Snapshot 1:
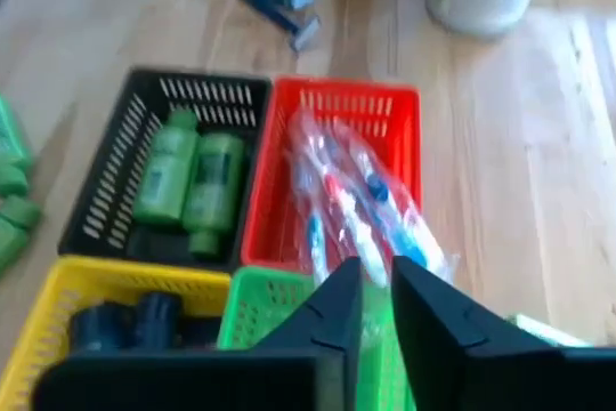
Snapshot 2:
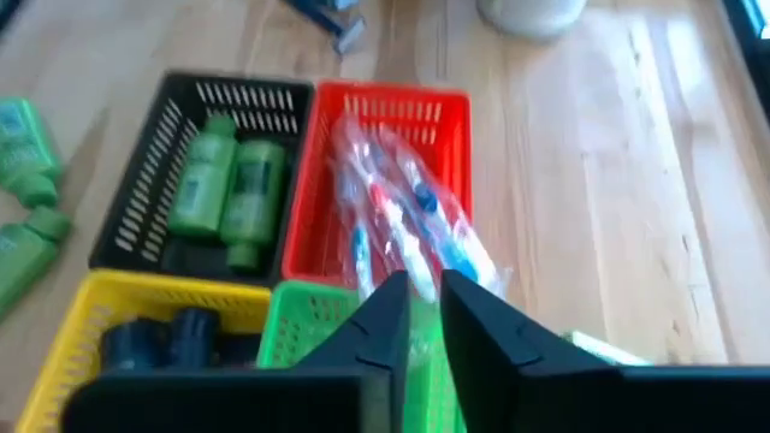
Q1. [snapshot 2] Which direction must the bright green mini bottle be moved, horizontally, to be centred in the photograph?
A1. right

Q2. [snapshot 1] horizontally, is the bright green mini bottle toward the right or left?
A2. left

